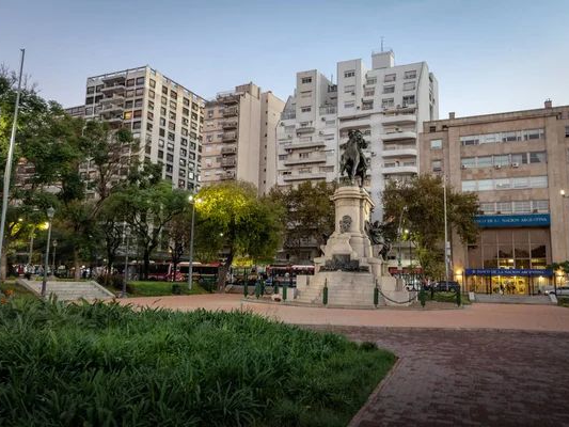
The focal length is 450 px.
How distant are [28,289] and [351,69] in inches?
2400

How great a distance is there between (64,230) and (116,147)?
74.4ft

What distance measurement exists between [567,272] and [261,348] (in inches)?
1885

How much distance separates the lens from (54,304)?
9.56 metres

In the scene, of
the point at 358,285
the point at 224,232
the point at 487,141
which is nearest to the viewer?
the point at 358,285

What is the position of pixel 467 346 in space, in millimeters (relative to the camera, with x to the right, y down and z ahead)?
(4497, 3273, 11043)

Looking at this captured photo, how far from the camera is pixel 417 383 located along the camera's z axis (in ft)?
22.7

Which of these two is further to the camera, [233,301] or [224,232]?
[224,232]

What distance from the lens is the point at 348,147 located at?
28538 mm

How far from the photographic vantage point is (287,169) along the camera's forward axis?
7687 cm

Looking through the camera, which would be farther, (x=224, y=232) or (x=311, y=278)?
(x=224, y=232)

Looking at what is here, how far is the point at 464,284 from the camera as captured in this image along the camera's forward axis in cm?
5162

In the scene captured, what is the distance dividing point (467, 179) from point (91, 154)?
4287cm

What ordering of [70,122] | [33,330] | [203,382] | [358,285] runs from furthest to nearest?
[70,122] → [358,285] → [33,330] → [203,382]

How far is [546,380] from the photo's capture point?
24.0 ft

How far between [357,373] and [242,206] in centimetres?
3157

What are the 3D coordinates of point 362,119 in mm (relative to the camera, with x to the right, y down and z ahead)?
(12428, -15055, 71550)

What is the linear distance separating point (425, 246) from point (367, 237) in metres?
24.0

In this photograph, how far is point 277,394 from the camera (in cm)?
558

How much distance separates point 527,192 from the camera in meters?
52.2

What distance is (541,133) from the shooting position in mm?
52940

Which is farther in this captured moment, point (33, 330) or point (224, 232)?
point (224, 232)

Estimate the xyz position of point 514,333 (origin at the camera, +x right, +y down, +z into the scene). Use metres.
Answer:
(7.14, 3.74, 13.94)
